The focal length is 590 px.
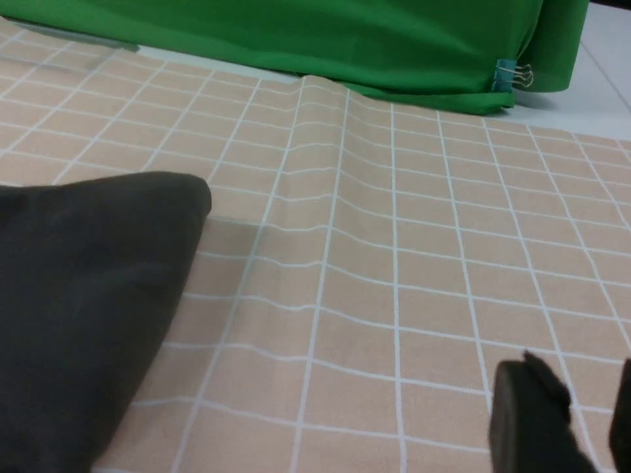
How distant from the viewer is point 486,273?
38.4cm

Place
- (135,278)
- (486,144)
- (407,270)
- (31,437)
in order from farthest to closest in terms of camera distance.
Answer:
(486,144)
(407,270)
(135,278)
(31,437)

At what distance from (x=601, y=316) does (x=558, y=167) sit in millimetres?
201

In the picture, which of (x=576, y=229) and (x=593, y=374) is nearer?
(x=593, y=374)

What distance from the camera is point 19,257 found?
0.323 meters

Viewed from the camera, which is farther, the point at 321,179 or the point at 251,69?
the point at 251,69

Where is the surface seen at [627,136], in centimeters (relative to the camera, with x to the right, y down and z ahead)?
(32.4, -10.4, 60.3)

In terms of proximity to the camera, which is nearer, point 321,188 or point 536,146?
point 321,188

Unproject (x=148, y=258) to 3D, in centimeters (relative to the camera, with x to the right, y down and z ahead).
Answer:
(-8.6, 1.2, 31.8)

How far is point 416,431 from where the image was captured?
27.8 cm

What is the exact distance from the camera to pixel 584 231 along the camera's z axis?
17.39 inches

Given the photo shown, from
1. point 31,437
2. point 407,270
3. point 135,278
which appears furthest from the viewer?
point 407,270

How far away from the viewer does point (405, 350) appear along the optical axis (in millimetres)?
320

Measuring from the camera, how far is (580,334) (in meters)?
0.345

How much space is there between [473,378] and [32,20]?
583 mm

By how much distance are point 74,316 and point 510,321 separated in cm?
23.7

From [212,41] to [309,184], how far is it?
0.908 feet

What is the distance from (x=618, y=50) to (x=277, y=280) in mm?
762

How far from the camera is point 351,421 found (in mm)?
279

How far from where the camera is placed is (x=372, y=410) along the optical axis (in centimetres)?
28.5

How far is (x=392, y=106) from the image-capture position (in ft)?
1.935

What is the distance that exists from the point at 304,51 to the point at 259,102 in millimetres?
110

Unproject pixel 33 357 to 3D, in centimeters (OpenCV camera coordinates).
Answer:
(-12.0, 5.2, 26.6)
